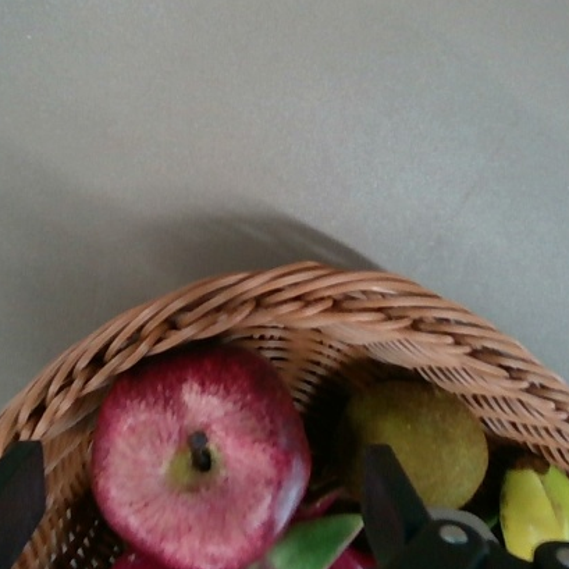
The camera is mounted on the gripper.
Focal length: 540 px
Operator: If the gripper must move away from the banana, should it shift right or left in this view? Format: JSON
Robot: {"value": "left"}
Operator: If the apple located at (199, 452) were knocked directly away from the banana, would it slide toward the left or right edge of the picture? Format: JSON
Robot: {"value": "left"}
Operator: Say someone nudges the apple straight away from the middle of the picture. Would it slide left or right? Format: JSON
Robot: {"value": "left"}
